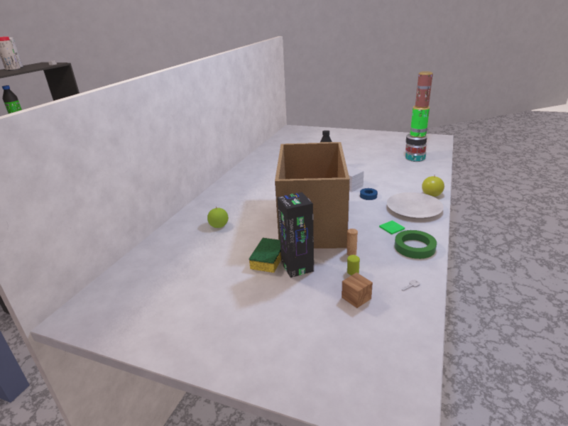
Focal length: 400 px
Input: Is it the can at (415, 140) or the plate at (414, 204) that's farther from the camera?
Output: The can.
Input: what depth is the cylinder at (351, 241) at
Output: 109.5 cm.
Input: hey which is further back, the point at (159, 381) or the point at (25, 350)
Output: The point at (25, 350).
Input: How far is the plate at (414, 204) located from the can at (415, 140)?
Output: 41.3 cm.
